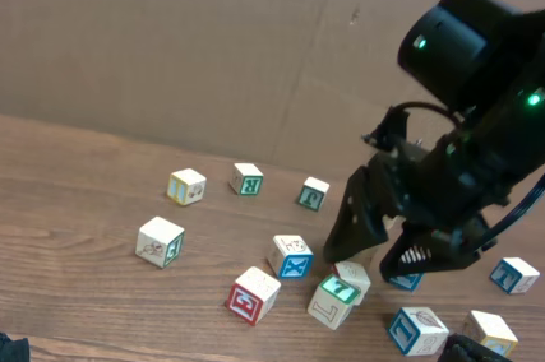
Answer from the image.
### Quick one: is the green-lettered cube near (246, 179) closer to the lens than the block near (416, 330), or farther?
Farther

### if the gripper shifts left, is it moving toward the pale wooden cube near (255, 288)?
No

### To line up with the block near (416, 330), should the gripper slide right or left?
Right

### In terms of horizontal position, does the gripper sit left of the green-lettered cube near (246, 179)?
Yes

